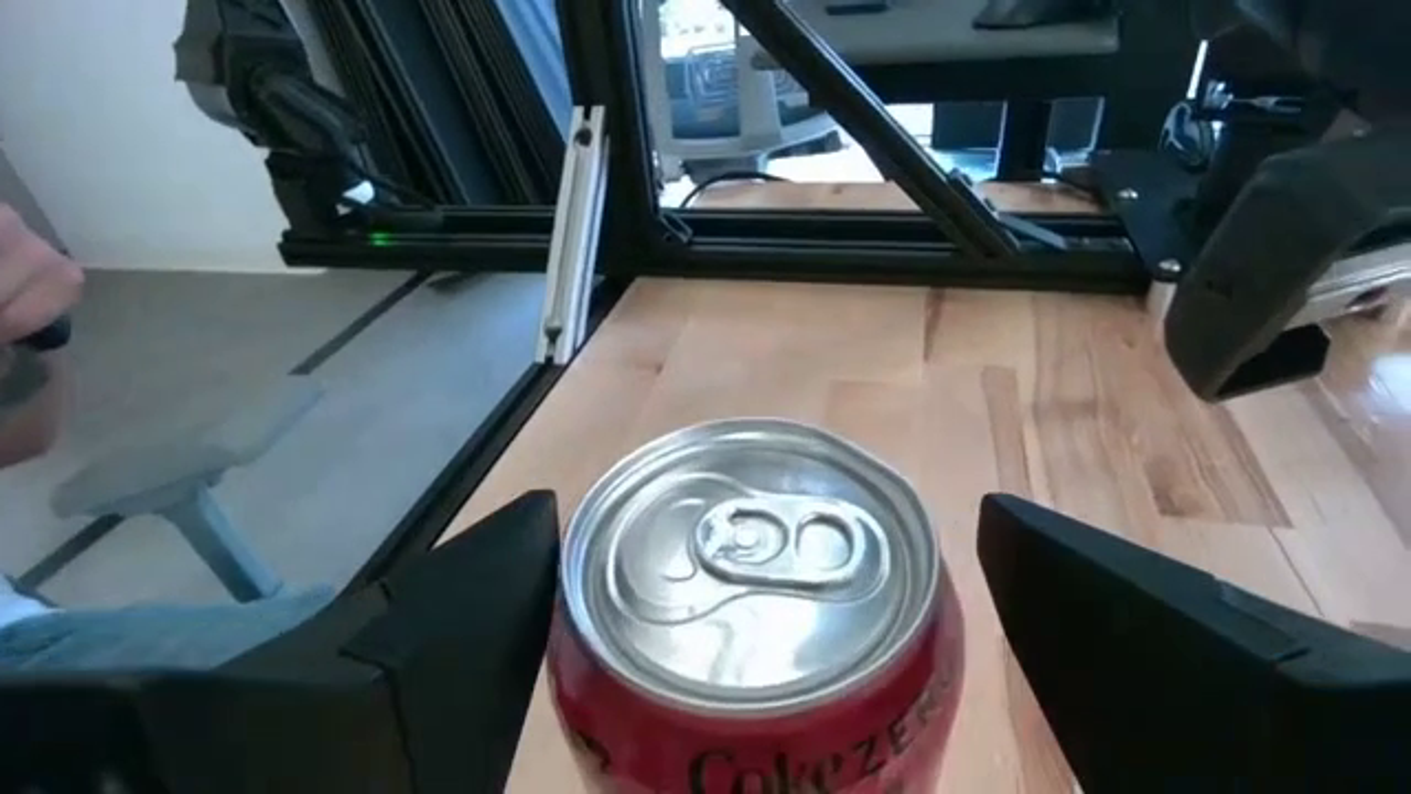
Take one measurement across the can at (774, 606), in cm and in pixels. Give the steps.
True size ≈ 5.4 cm
Edges: (558, 606), (957, 606)
Size in pixels = 957 - 558 = 399 px
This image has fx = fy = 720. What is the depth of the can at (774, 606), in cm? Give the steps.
Depth = focal length × true size / size in pixels = 720 × 5.4 / 399 = 9.7 cm
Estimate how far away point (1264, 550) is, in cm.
24.8
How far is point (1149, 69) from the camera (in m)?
0.649
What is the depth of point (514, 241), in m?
0.506
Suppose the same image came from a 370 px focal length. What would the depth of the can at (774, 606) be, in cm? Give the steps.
Depth = focal length × true size / size in pixels = 370 × 5.4 / 399 = 5.0 cm
